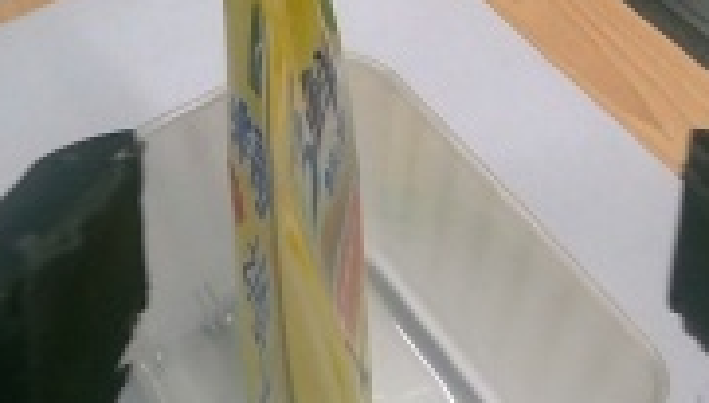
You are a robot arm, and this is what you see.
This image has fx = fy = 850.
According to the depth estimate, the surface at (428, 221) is 25 centimetres from the camera.
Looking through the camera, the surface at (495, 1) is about 40 centimetres away.
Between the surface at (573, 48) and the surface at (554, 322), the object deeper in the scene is the surface at (573, 48).
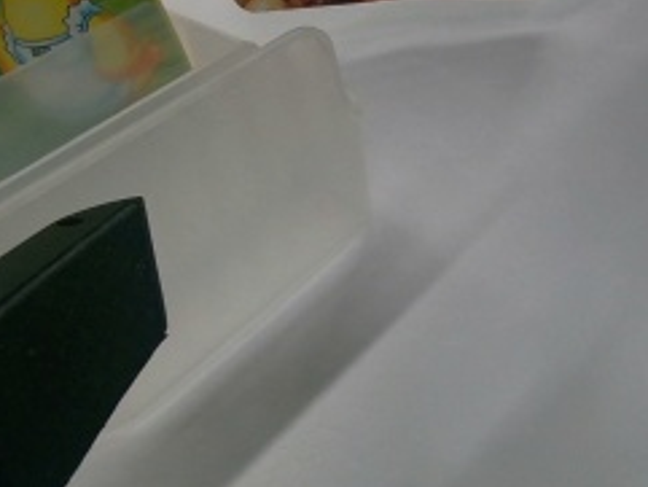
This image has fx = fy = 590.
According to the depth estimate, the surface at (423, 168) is 24 centimetres from the camera.
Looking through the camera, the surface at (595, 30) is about 28 centimetres away.
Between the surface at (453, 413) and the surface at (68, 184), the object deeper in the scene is the surface at (453, 413).
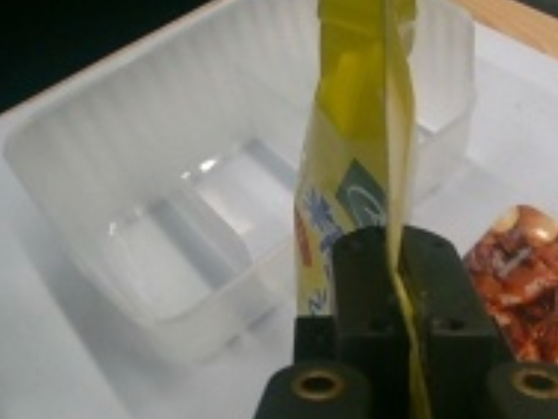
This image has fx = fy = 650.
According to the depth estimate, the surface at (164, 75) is 39 centimetres from the camera.
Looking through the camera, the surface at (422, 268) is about 9 centimetres away.
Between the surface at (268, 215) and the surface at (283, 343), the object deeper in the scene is the surface at (268, 215).
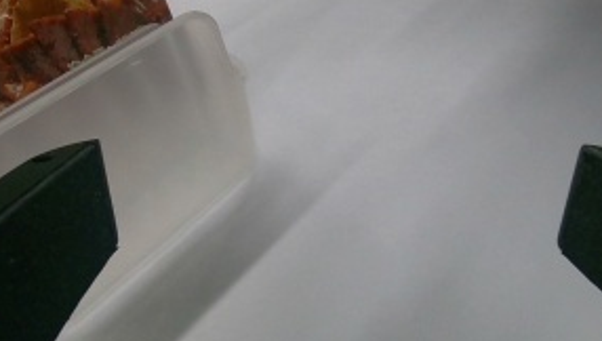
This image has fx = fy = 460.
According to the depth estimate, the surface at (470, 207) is 19 centimetres from the camera.
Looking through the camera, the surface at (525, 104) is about 23 centimetres away.
